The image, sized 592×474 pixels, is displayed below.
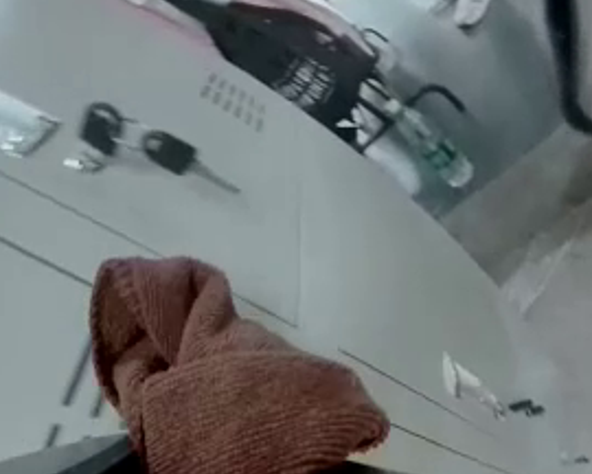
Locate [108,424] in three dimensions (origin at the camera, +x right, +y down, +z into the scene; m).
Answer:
(-0.061, 0.067, 0.091)

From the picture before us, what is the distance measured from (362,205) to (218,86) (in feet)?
0.578

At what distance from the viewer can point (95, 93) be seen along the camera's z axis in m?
0.184

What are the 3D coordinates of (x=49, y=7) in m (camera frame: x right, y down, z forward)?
(-0.197, -0.221, 0.215)

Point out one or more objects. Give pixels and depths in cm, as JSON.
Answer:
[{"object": "rust-brown cloth", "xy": [215, 442], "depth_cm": 7.5}]

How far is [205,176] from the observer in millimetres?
205

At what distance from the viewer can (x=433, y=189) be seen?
107.6 centimetres

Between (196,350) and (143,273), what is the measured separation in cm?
3.1

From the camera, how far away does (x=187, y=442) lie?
0.247 feet

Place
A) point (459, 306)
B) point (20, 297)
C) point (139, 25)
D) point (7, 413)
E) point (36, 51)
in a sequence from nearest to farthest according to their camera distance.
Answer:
point (7, 413)
point (20, 297)
point (36, 51)
point (139, 25)
point (459, 306)

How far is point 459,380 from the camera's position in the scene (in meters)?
0.292

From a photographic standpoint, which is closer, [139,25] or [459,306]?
[139,25]

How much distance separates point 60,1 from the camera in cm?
23.3

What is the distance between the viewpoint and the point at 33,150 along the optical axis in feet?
0.423

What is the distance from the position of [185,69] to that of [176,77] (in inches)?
1.06

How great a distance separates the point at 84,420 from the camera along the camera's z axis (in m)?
0.085

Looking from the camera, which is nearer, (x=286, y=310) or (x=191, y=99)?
(x=286, y=310)

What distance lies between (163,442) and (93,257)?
85mm
